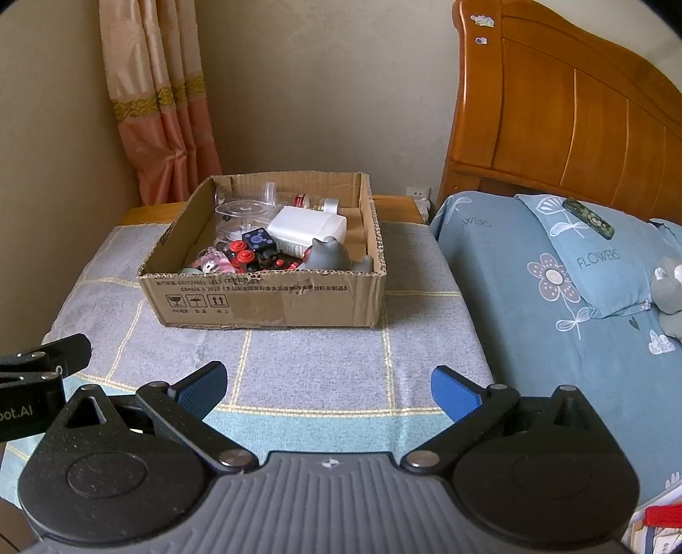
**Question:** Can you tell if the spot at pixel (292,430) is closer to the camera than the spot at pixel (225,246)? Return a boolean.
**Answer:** True

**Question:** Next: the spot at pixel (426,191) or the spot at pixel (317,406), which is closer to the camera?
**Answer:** The spot at pixel (317,406)

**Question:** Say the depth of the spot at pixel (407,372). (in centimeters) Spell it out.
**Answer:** Thirty centimetres

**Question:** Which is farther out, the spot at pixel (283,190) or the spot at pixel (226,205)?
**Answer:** The spot at pixel (283,190)

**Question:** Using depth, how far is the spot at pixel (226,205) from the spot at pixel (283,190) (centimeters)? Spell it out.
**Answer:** Eleven centimetres

